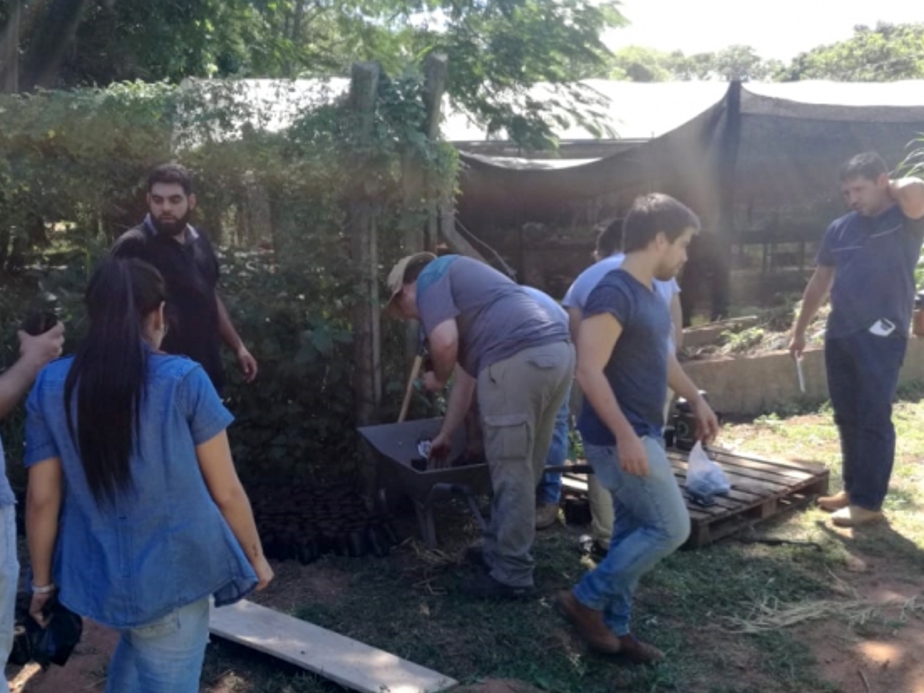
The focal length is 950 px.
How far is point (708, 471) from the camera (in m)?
4.883
